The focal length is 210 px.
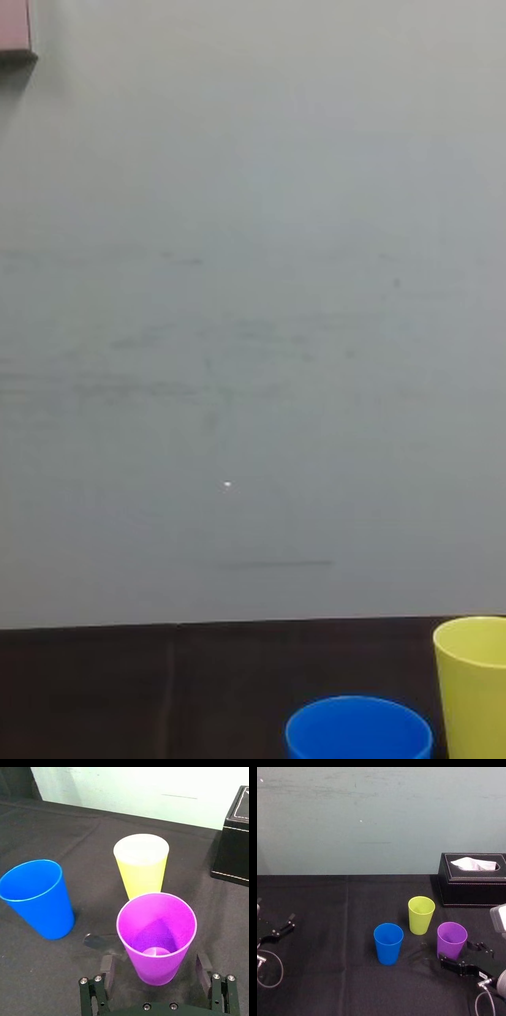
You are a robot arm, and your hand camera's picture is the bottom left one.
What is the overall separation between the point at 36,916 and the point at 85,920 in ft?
0.233

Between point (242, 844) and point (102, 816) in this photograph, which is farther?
point (102, 816)

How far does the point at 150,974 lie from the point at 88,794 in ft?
2.698

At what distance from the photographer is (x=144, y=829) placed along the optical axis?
42.8 centimetres

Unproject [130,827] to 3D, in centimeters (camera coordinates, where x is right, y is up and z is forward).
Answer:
(1.3, 13.5, 43.6)

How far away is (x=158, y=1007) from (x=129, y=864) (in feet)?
0.469

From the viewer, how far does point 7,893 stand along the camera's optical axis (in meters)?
0.223

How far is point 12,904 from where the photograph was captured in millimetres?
201

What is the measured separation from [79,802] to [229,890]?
787 millimetres

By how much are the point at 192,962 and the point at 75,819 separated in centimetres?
41.1

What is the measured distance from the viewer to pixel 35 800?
0.599 m

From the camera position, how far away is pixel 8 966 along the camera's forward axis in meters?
0.240

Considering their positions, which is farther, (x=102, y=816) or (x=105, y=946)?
(x=102, y=816)

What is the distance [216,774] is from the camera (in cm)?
55.6

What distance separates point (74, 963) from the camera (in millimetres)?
233

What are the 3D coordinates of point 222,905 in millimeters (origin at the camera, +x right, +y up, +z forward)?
(134, -19, 267)

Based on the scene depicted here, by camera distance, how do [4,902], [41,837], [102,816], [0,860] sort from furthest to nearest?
[102,816], [41,837], [0,860], [4,902]

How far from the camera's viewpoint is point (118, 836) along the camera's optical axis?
41.8 centimetres

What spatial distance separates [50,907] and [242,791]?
0.313 m

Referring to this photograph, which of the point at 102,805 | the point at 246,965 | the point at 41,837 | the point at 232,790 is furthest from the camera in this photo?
the point at 102,805

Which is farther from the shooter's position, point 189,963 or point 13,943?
point 13,943

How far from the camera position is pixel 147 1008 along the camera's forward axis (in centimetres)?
11.7

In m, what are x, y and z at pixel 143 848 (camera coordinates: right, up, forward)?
(0.024, 0.055, 0.265)
